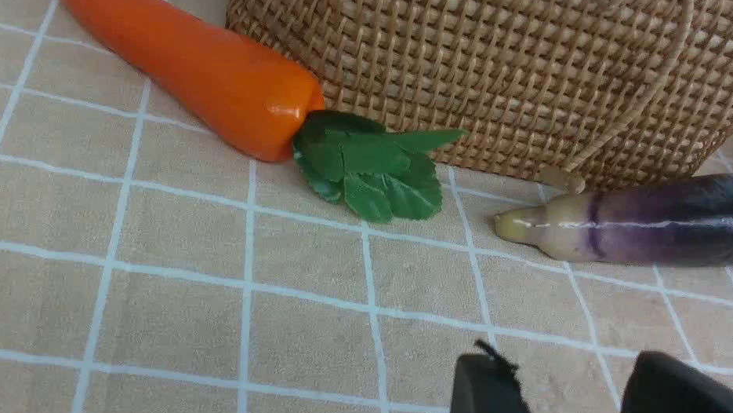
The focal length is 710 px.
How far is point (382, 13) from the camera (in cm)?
28.5
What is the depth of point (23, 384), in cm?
20.9
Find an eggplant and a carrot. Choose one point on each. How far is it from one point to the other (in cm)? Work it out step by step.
Eggplant: pixel (663, 220), depth ≈ 31.3 cm
Carrot: pixel (193, 63), depth ≈ 30.6 cm
Gap across the image ≈ 21.7 cm
Depth gap = 31.3 − 30.6 = 0.7 cm
Distance = √(gap across the image² + depth gap²) = √(21.7² + 0.7²) = 21.7 cm
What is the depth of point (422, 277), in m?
0.30
